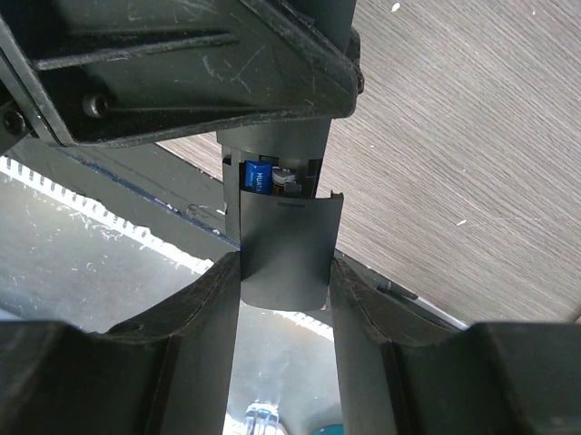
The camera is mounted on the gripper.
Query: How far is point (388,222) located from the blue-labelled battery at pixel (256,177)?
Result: 22.3 cm
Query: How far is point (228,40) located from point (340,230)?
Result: 26.7 cm
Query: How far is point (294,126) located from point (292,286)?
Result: 6.5 cm
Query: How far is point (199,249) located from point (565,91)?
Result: 33.8 cm
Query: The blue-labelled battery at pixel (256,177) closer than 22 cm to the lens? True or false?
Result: true
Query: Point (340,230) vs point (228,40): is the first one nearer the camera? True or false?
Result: false
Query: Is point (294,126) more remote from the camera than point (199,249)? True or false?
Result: false
